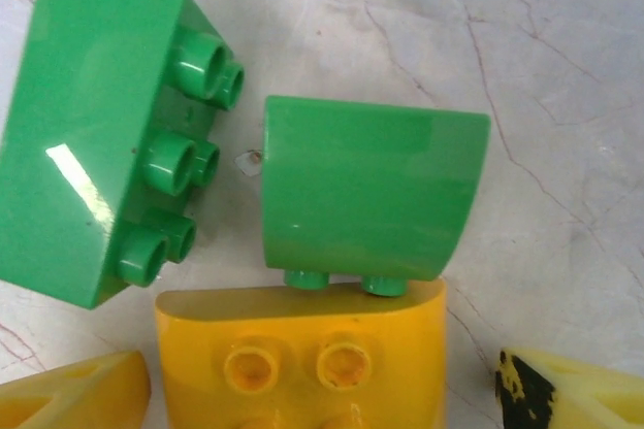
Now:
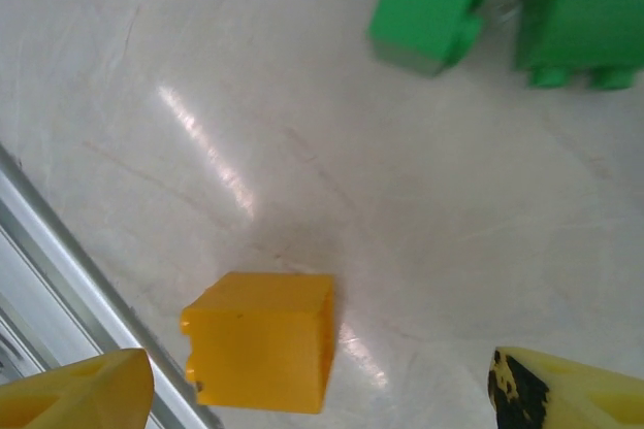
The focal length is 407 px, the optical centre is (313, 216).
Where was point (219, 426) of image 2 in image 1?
out of view
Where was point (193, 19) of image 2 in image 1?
out of view
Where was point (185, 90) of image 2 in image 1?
out of view
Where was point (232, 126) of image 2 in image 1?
out of view
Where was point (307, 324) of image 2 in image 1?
out of view
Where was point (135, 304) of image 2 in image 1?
out of view
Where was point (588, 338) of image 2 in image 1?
out of view
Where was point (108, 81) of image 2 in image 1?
out of view
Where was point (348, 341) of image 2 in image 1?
out of view
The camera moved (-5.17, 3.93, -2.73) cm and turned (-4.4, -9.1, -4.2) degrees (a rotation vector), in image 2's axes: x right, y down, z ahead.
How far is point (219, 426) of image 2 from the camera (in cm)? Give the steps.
In image 1: out of view, so can't triangulate
Estimated depth ~ 16.1 cm
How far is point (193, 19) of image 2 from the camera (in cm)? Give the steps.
In image 1: out of view, so can't triangulate
Estimated depth ~ 13.1 cm
